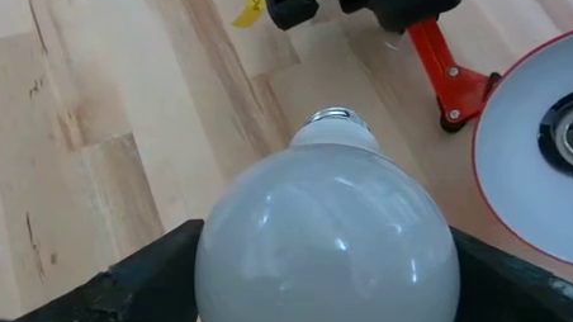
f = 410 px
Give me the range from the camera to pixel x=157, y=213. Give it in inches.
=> Maybe 10.2 inches.
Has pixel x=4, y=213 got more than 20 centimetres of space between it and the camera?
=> Yes.
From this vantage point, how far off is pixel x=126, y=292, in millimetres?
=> Depth: 65 millimetres.
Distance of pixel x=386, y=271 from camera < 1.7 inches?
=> No.
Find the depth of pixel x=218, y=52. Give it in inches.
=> I'd estimate 12.4 inches.
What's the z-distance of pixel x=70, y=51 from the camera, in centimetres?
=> Depth: 30.0 centimetres.
